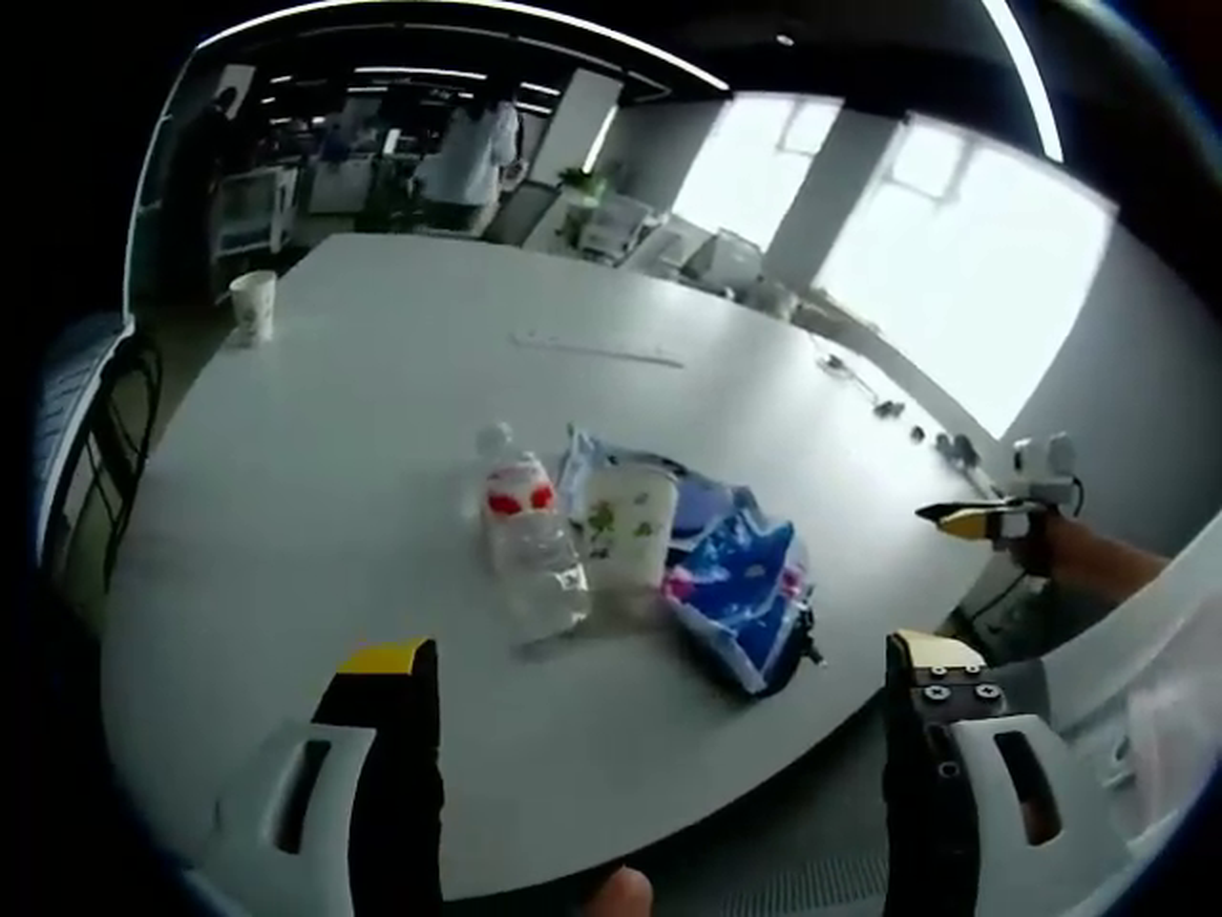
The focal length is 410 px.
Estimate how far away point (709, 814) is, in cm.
18.4
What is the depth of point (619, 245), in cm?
300.5
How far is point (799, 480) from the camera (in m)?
0.543
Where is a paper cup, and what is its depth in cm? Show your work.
Pixel: (631, 497)
Edge pixels: (630, 465), (630, 589)
Size in the image = 589 - 465 = 124 px
Actual size ≈ 8.5 cm
Distance = focal length · actual size / size in the image = 410 · 8.5 / 124 = 28.1 cm
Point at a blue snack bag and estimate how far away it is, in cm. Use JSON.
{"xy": [736, 593], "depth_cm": 28.6}
